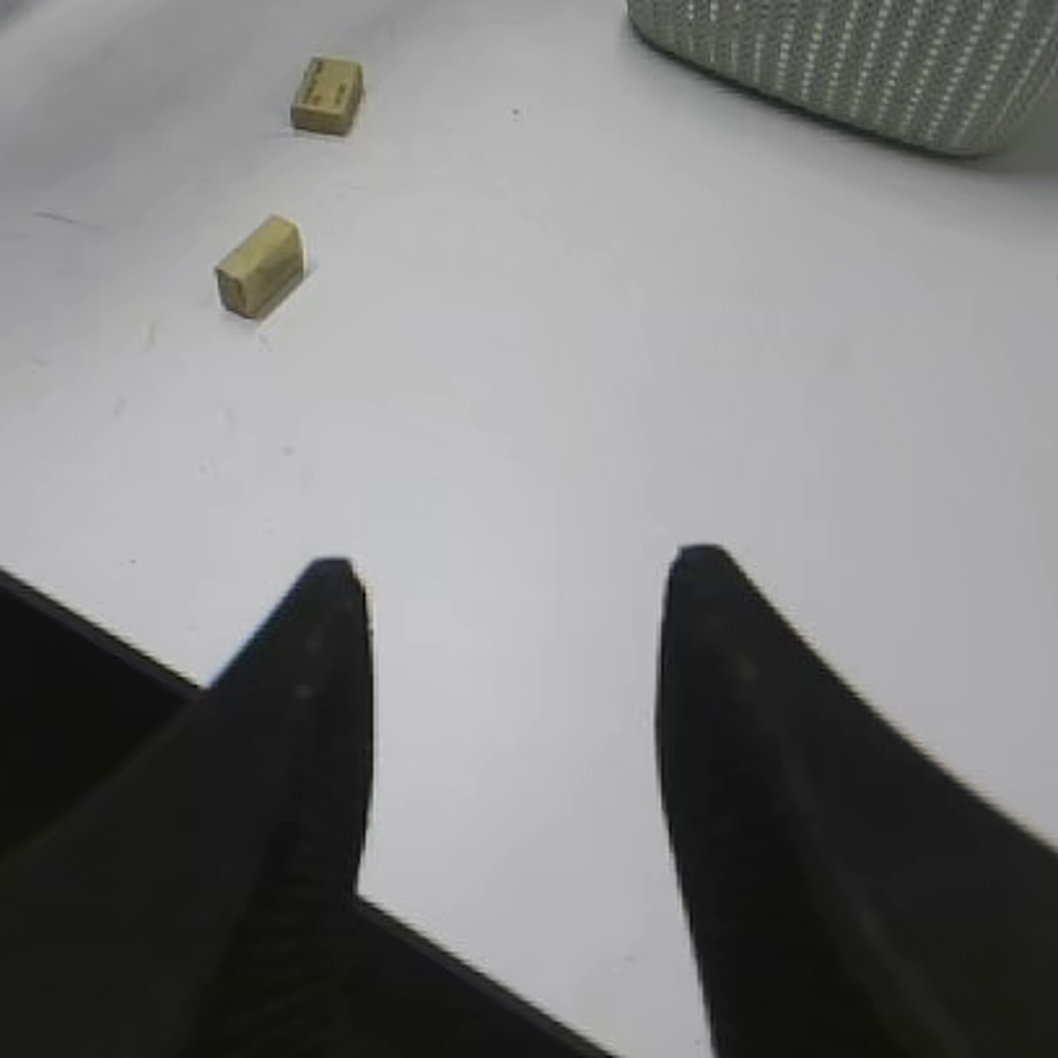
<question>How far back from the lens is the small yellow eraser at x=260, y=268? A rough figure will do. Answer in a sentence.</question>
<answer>Looking through the camera, the small yellow eraser at x=260, y=268 is about 43 cm away.</answer>
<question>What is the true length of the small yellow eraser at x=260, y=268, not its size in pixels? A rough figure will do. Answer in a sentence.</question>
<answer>Judging from the image, the small yellow eraser at x=260, y=268 is about 4 cm long.</answer>
